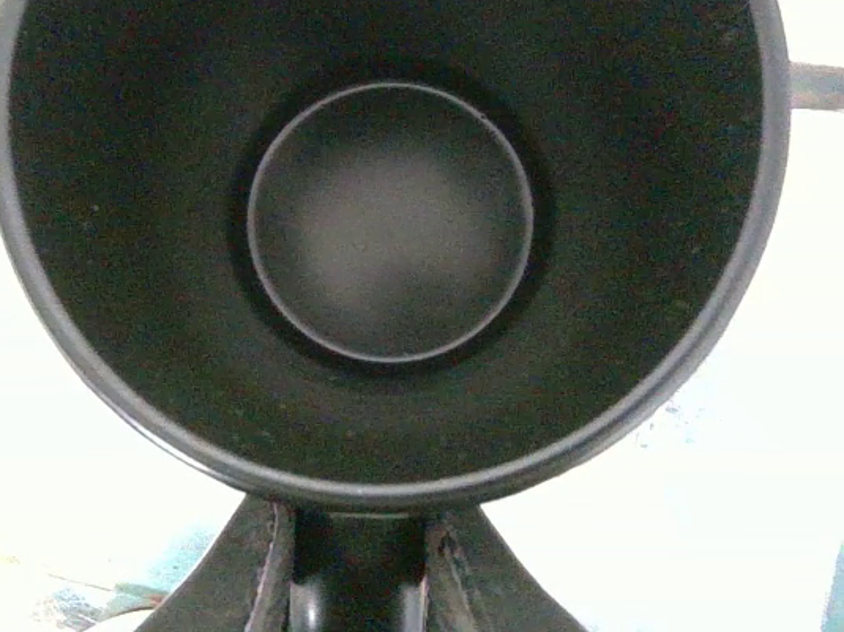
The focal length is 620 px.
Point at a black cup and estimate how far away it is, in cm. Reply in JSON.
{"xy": [387, 224], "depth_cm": 12.4}
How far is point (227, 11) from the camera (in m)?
0.094
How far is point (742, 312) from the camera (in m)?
0.147
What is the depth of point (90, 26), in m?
0.075
